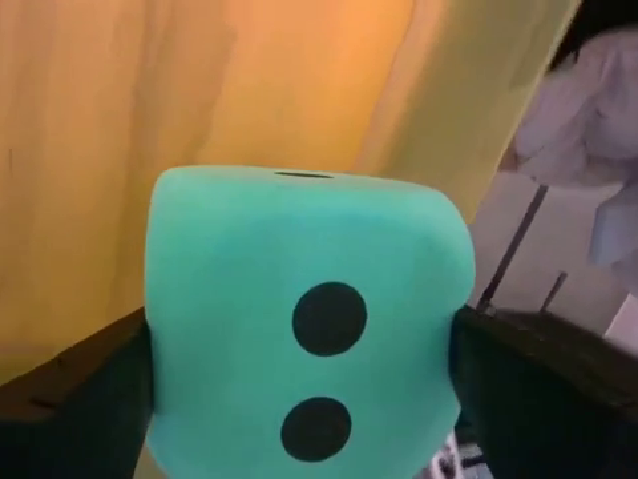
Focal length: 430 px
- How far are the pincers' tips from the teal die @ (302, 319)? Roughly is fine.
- My estimate: 0.02 m.
